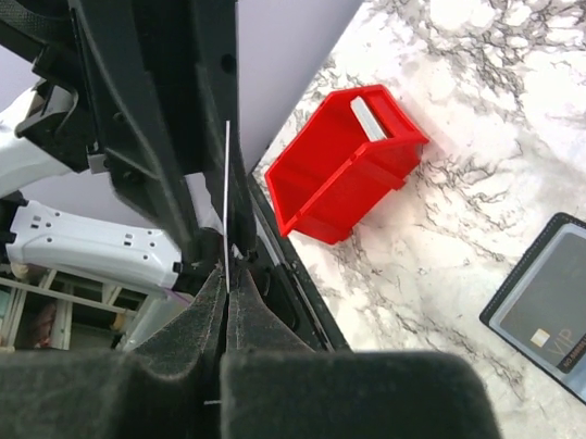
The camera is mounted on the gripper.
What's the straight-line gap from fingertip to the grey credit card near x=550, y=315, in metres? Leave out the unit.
0.270

